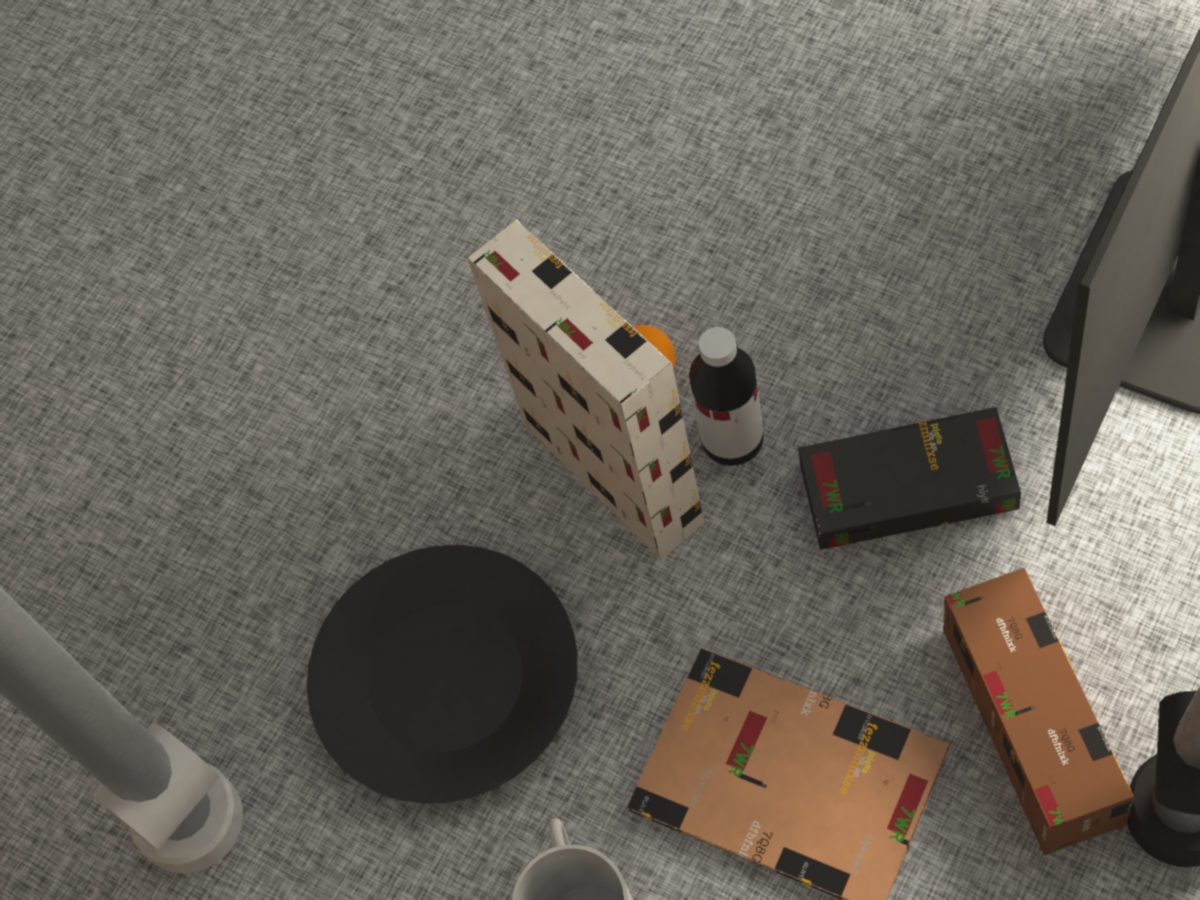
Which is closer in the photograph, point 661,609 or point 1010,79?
point 661,609

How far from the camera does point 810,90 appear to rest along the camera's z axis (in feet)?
6.680

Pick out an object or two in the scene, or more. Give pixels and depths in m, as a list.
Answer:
- box (1036, 712): 1.646 m
- bottle (726, 399): 1.756 m

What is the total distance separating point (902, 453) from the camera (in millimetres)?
1808

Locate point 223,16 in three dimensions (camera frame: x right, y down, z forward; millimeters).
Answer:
(-389, -448, 2175)

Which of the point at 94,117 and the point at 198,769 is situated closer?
the point at 198,769

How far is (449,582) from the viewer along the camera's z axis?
72.25 inches

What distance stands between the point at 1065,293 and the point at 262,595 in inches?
30.16

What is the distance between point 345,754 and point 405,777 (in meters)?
0.056

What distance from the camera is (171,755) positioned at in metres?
1.665

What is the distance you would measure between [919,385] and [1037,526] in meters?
0.170

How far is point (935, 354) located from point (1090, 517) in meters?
0.207

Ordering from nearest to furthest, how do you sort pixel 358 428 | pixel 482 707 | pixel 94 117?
pixel 482 707, pixel 358 428, pixel 94 117

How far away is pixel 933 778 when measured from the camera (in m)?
1.698

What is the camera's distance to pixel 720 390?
1.750m

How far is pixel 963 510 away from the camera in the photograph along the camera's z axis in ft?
5.873

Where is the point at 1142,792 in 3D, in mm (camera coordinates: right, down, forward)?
(425, 268, 1647)

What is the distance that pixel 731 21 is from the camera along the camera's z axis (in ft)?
6.845
